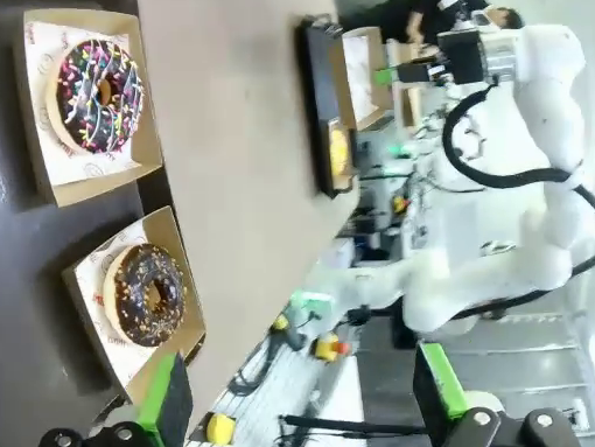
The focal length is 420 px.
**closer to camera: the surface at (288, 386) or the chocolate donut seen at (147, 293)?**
The chocolate donut seen at (147, 293)

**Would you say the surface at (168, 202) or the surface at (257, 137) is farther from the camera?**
The surface at (257, 137)

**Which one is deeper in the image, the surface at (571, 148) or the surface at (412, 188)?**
The surface at (412, 188)

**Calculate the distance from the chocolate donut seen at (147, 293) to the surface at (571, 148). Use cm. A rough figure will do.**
61 cm

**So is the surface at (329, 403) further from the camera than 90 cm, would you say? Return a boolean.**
True

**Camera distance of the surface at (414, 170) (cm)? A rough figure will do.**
267 cm

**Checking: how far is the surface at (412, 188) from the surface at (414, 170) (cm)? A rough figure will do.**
22 cm

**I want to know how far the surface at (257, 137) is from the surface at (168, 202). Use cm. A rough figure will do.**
28 cm

